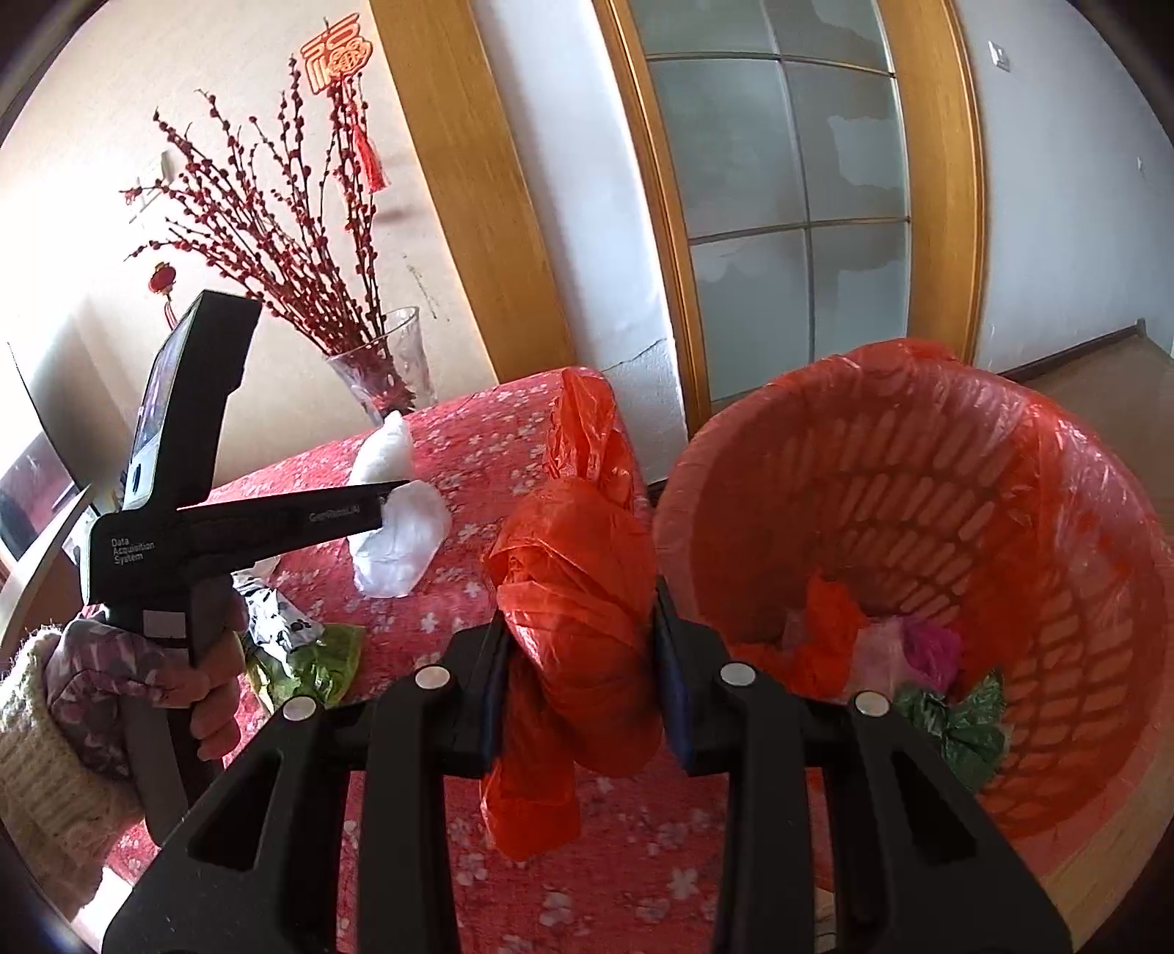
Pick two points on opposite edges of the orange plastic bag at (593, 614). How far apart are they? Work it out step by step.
Actual size: about 3.3 cm
Endpoints: (503, 614), (650, 615)
Size in pixels = sqrt((650 - 503)^2 + (615 - 614)^2) = 147 px
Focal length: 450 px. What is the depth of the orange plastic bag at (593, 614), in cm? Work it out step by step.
Distance from the camera = focal length * actual size / size in pixels = 450 * 3.3 / 147 = 10.1 cm
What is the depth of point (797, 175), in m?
0.932
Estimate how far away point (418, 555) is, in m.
0.188
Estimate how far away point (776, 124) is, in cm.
84.0
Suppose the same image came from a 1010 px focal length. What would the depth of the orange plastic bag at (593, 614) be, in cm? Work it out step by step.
Distance from the camera = focal length * actual size / size in pixels = 1010 * 3.3 / 147 = 22.7 cm
